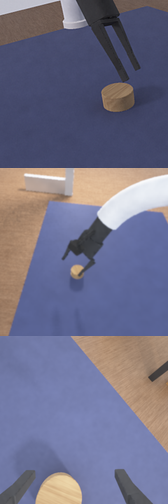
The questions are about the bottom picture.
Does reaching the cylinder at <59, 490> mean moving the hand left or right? Left, I think.
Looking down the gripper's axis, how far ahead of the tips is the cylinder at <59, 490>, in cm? Close to 2 centimetres.
